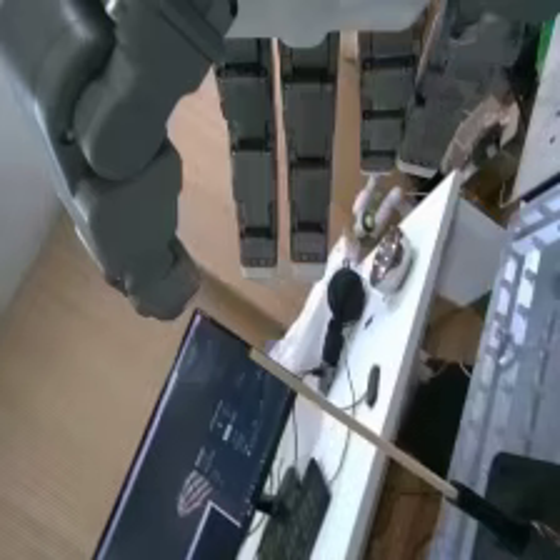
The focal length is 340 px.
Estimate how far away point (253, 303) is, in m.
2.598
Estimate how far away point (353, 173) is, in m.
3.031
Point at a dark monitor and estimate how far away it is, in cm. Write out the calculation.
Location: (198, 471)
Opposite edges: (146, 434), (264, 483)
Size in the image = sqrt((264 - 146)^2 + (483 - 434)^2) = 128 px
Real size: about 32.4 cm
Depth = focal length * real size / size in the image = 340 * 32.4 / 128 = 86.1 cm
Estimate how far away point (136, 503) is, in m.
0.873
